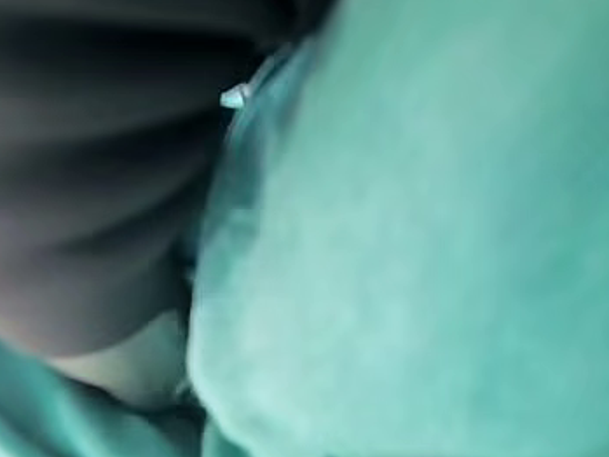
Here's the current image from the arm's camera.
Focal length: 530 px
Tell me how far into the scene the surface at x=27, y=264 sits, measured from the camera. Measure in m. About 0.077 metres.
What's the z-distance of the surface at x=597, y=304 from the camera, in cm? Its depth is about 8.1 centimetres.
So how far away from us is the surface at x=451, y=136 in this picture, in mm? Around 81 millimetres.
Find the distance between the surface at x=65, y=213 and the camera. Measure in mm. Depth: 70 millimetres.
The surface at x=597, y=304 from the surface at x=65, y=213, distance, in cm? It comes to 7.9 centimetres.
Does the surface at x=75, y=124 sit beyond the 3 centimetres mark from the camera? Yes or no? yes
